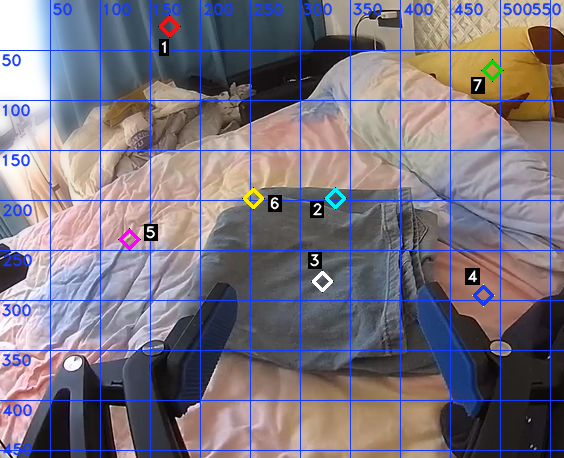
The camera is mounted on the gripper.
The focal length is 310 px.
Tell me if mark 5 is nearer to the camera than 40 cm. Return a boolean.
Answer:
False
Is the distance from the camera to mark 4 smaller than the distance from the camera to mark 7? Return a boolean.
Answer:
True
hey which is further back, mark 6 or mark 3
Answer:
Mark 6.
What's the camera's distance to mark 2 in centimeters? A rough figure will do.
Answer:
43 cm.
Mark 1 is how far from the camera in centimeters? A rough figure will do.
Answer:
135 cm.
